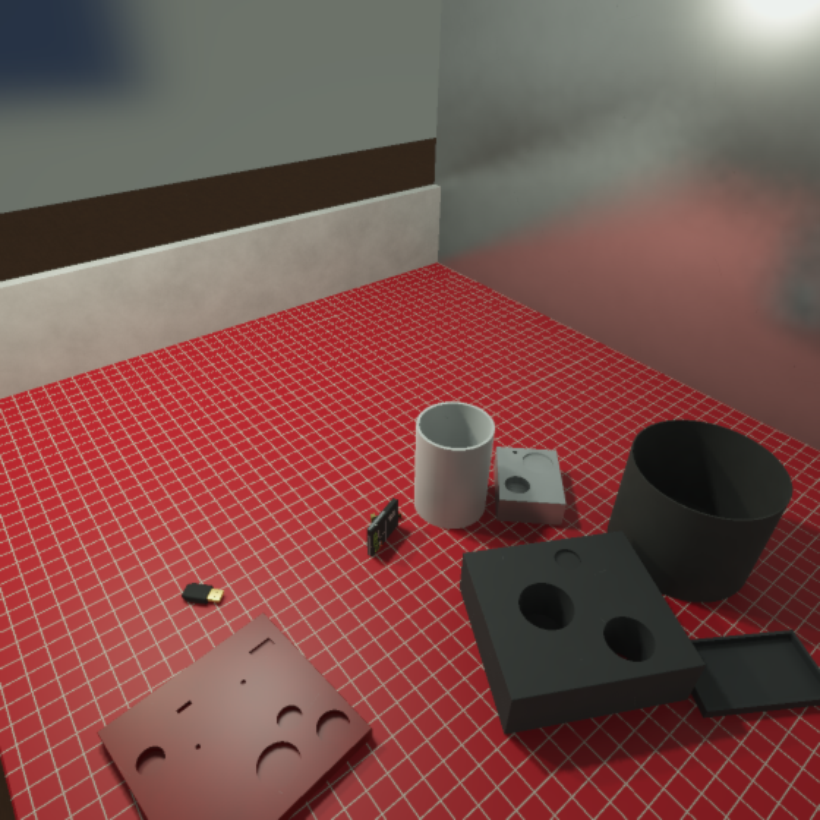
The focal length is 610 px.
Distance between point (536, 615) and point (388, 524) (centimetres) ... 18 centimetres
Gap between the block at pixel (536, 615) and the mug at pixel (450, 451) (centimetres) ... 8 centimetres
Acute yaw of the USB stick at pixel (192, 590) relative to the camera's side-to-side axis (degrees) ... 9 degrees
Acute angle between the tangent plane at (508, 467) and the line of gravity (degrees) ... 90 degrees
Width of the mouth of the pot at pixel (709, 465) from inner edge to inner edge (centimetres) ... 14 centimetres
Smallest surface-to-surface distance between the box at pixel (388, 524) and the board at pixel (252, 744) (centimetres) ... 12 centimetres
